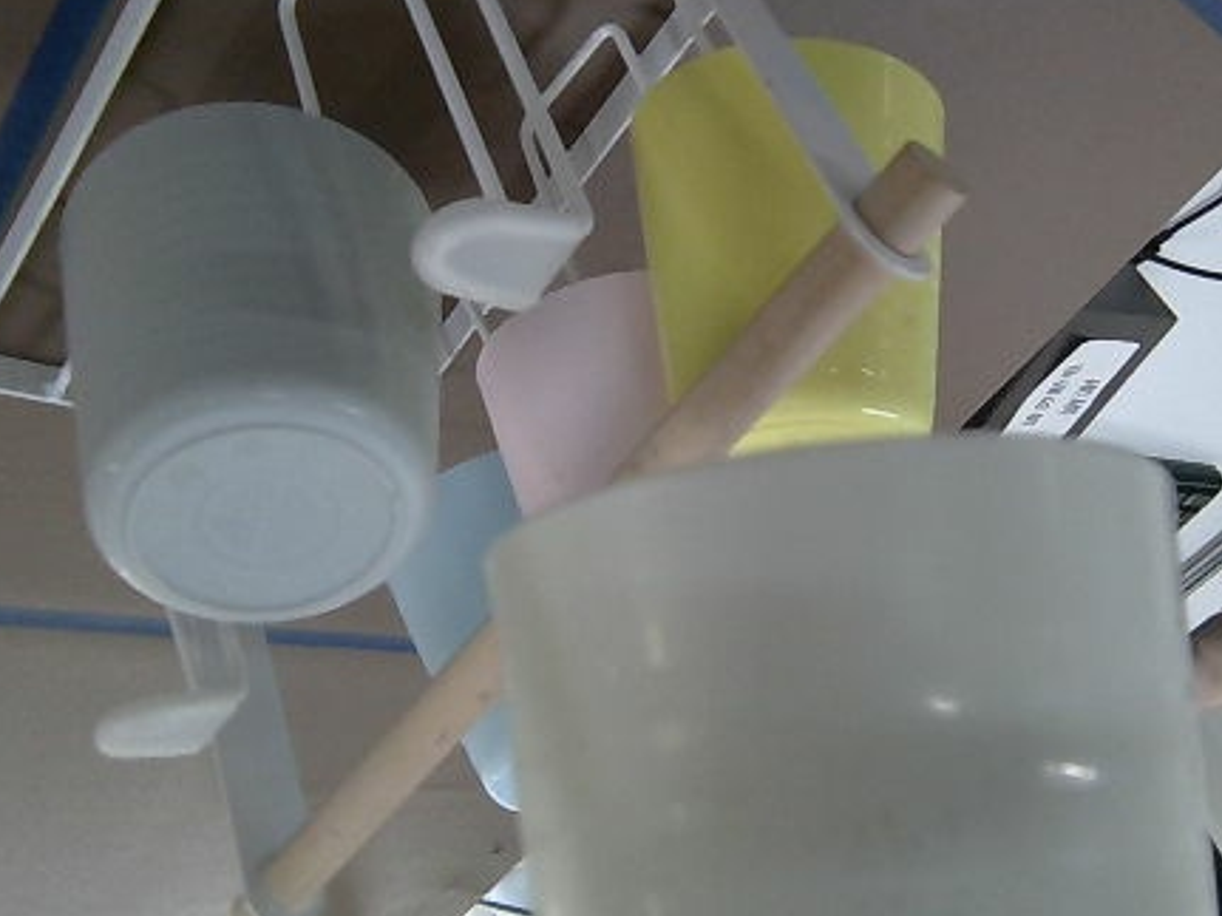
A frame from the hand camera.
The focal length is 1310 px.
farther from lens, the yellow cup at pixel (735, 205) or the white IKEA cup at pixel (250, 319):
yellow cup
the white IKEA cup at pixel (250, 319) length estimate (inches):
3.9
